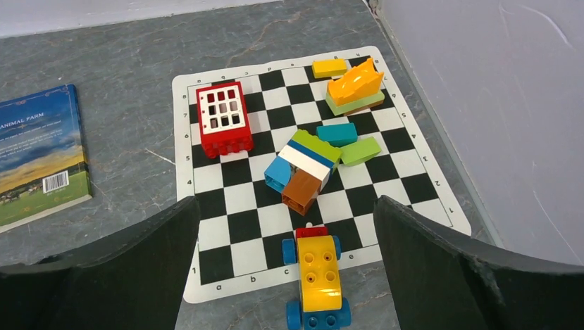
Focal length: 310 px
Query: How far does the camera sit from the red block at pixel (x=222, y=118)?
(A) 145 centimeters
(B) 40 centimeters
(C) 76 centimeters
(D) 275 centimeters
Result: (B) 40 centimeters
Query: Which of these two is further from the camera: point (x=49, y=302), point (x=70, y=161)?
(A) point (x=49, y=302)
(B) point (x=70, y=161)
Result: (B) point (x=70, y=161)
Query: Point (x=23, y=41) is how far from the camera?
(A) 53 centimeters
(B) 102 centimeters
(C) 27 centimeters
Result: (A) 53 centimeters
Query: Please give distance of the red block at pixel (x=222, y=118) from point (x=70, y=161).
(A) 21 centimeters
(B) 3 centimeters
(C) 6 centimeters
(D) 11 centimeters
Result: (A) 21 centimeters
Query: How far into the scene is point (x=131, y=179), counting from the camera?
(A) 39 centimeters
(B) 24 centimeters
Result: (A) 39 centimeters
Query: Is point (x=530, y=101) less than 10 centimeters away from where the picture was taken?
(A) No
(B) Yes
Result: (A) No
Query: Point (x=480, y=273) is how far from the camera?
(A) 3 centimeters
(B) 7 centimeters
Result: (B) 7 centimeters
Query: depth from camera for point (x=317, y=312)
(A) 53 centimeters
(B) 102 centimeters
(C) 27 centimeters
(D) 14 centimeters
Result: (C) 27 centimeters
